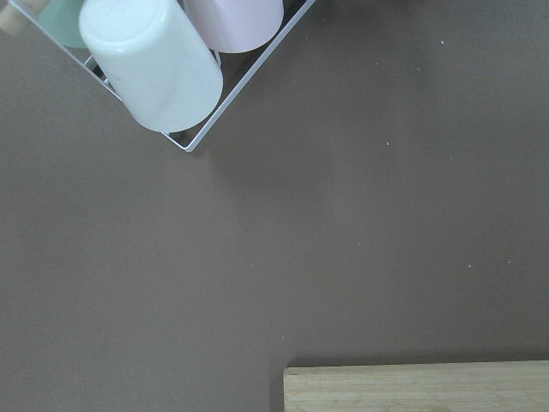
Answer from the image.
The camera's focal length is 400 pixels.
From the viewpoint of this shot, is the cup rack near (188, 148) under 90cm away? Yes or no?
yes
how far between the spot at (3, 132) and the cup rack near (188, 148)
About 19.1cm, straight-line.
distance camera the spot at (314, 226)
Close to 37.6cm.
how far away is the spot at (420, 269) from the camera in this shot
I'd say 36.7cm.
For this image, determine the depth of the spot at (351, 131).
It's about 38.1cm away.
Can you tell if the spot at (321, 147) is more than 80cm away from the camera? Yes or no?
no
